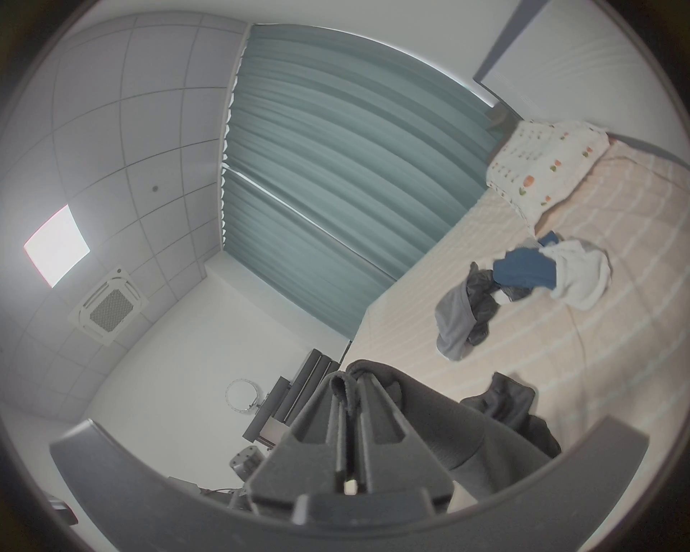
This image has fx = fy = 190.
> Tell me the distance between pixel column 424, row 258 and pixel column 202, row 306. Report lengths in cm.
342
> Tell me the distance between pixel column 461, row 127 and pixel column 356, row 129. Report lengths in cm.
79
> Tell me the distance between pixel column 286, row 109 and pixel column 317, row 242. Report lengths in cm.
140
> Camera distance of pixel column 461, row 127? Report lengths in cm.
96
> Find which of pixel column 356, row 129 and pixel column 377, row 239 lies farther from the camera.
pixel column 377, row 239
